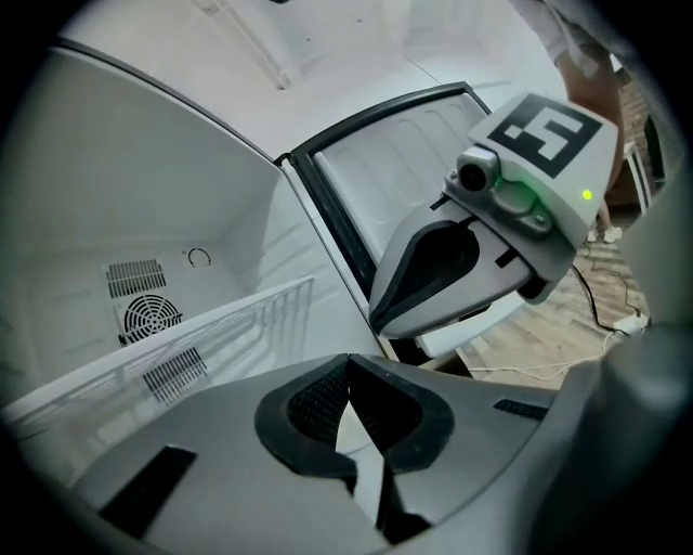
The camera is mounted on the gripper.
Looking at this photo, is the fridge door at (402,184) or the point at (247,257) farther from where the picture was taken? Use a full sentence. Of the pair the fridge door at (402,184) and the point at (247,257), the one farther out is the point at (247,257).
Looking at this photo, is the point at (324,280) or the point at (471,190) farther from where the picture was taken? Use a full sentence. Of the pair the point at (324,280) and the point at (471,190), the one farther out is the point at (324,280).
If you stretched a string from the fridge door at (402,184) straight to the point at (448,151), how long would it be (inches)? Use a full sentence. The 3D distance between the fridge door at (402,184) and the point at (448,151) comes to 4.6 inches.
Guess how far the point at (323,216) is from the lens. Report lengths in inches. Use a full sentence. The point at (323,216) is at a depth of 9.9 inches.
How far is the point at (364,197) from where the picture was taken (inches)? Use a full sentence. The point at (364,197) is at a depth of 9.5 inches.
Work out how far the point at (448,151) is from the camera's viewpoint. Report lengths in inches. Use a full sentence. The point at (448,151) is at a depth of 8.5 inches.
